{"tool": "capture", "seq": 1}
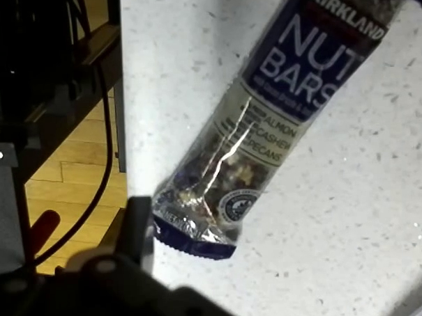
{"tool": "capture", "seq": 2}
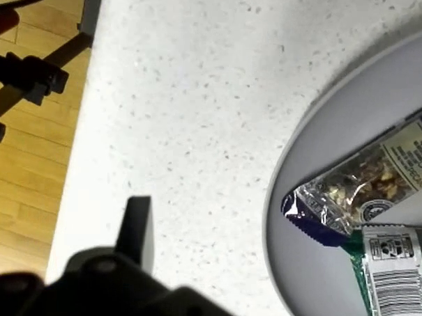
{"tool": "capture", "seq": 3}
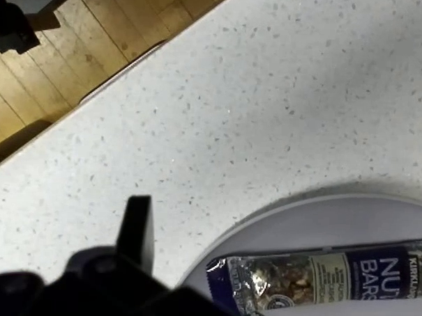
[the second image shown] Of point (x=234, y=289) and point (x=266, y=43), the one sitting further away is point (x=234, y=289).
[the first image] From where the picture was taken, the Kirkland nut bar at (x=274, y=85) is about 196 millimeters away.
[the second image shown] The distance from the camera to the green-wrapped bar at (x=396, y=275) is 326 millimeters.
